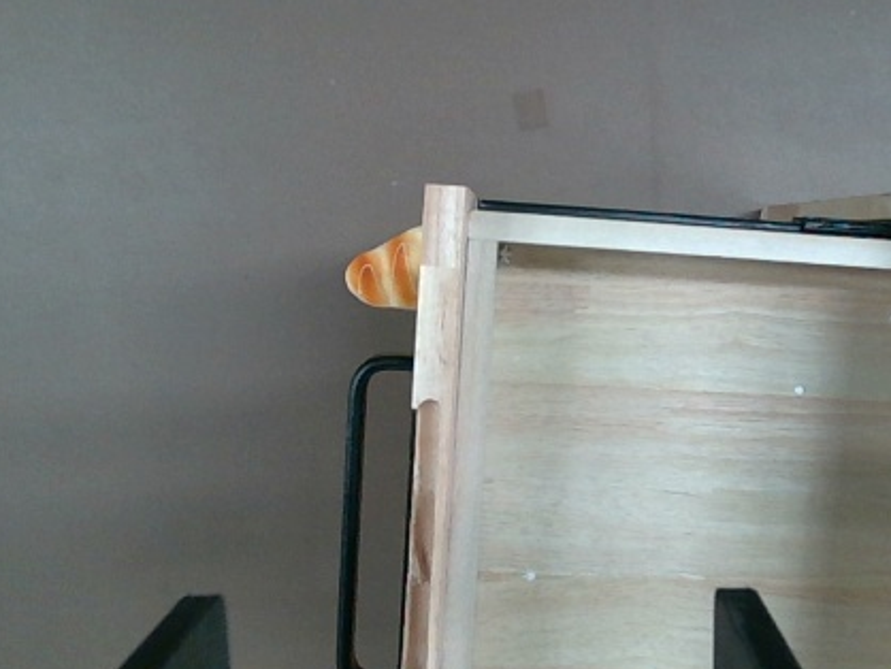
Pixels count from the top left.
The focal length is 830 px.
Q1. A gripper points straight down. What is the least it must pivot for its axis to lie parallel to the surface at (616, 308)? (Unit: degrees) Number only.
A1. 88

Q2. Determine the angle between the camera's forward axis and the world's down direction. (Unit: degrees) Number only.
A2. 8

